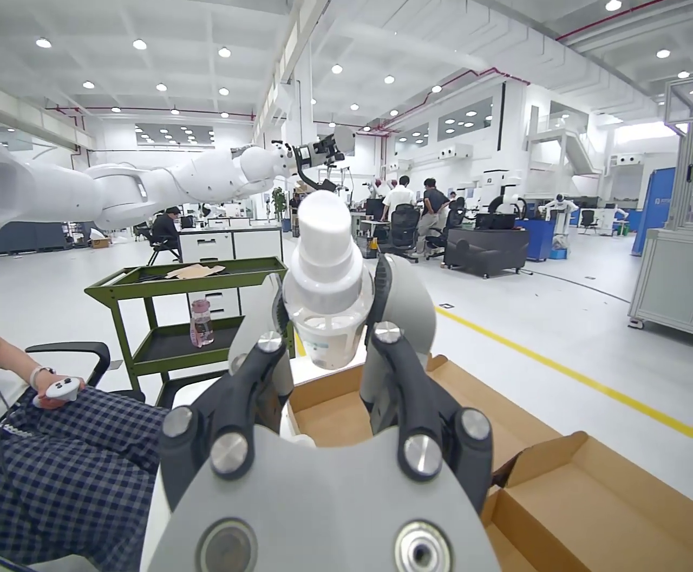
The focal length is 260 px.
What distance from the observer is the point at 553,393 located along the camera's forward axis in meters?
1.25

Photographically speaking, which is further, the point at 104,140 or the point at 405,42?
the point at 104,140

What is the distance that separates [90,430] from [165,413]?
0.522 feet

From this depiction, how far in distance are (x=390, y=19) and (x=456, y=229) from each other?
2.43 metres

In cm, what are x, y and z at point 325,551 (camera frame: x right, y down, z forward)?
(-0.3, 4.9, 4.3)

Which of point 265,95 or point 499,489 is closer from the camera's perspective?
point 499,489

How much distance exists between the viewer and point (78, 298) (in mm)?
2819

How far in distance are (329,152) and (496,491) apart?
0.68 m

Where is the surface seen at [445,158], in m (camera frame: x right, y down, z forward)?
(2.135, -2.346, 5.125)

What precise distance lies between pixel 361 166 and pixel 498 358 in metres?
4.82

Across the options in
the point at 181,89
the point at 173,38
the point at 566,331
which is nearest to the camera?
the point at 566,331

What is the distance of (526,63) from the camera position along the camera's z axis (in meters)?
2.92

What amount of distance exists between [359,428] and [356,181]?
5405 millimetres

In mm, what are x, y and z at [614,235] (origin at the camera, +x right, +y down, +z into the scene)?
(5114, -723, 4398)

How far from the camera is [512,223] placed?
3026 mm

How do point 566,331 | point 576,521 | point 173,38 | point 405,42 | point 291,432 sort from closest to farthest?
point 576,521 < point 291,432 < point 566,331 < point 405,42 < point 173,38

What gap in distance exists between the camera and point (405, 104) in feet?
17.73

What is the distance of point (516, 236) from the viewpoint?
294.8 cm

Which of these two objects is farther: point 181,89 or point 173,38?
point 181,89

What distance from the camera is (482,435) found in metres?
0.06

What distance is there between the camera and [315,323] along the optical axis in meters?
0.10

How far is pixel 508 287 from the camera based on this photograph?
107.63 inches

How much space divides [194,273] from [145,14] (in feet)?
14.01
